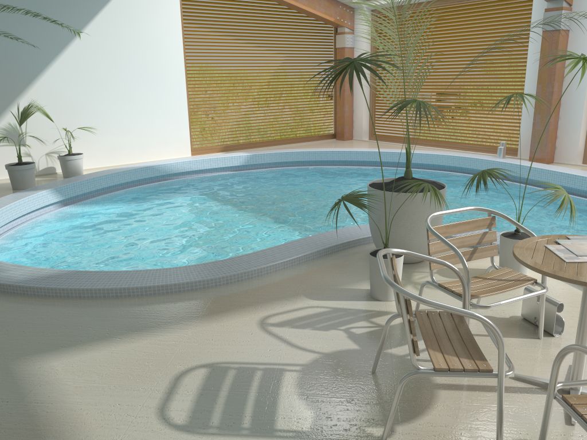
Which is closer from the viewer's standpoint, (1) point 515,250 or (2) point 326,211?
(1) point 515,250

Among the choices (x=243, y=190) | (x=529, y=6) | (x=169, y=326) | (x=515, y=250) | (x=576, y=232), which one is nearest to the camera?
(x=515, y=250)

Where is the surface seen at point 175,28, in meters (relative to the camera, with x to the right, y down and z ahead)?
(-2.24, -3.64, 9.67)

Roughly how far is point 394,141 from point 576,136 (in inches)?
164

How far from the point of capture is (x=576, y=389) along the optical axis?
251 centimetres

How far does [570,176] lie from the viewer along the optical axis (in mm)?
7596

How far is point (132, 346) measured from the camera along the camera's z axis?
10.1 ft

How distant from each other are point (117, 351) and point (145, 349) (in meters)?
0.17

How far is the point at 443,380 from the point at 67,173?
7.53 meters

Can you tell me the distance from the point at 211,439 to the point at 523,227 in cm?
214

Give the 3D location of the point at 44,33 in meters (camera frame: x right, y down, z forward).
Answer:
(-4.08, -3.06, 8.34)

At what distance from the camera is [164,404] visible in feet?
8.26

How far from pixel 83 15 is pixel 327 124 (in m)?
10.1

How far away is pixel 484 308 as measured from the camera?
2.71 meters

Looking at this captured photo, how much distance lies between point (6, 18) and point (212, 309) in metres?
7.02

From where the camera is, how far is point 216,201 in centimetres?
776

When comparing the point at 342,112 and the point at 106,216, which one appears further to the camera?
the point at 342,112

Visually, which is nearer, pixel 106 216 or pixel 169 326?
pixel 169 326

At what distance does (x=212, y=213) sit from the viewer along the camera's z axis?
7071mm

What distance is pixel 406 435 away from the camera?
2267mm

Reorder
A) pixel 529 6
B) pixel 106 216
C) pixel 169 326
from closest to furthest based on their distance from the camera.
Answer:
pixel 169 326, pixel 106 216, pixel 529 6

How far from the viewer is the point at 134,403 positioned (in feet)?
8.32

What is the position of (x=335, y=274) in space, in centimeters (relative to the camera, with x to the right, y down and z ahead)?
(34, 44, 413)
